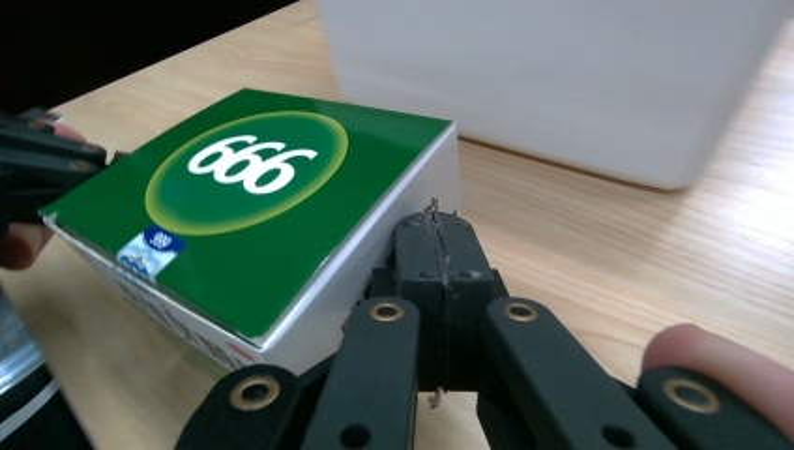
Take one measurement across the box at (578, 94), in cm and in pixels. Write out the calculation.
Physical span ≈ 20.7 cm
Edges: (345, 94), (742, 94)
Span in pixels = 742 - 345 = 397 px
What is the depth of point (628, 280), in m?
0.154
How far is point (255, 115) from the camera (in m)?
0.154
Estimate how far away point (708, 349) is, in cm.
6.0
